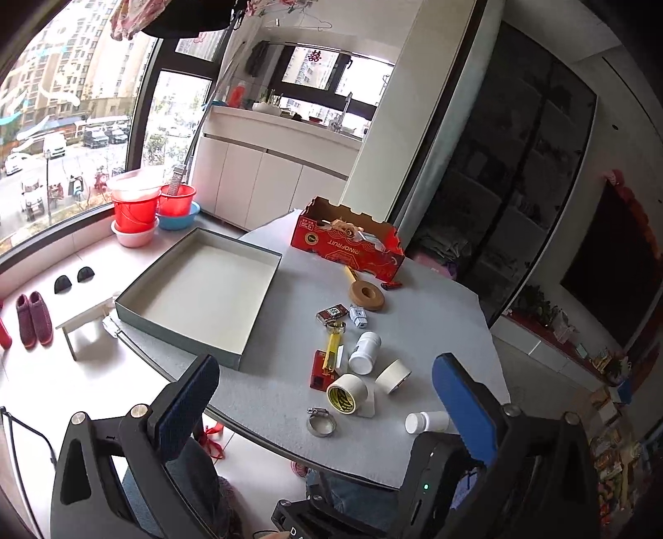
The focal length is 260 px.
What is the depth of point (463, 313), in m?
0.69
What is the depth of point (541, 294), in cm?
151.7
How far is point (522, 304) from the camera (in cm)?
162.7
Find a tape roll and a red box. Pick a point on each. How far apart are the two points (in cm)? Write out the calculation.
Tape roll: pixel (344, 388), depth ≈ 30.0 cm
Red box: pixel (314, 234), depth ≈ 63.9 cm
Gap across the image ≈ 25.9 cm
Depth gap = 63.9 - 30.0 = 33.9 cm
Straight-line distance = sqrt(gap across the image^2 + depth gap^2) = sqrt(25.9^2 + 33.9^2) = 42.7 cm
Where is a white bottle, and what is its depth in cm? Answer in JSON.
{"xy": [422, 421], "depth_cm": 30.3}
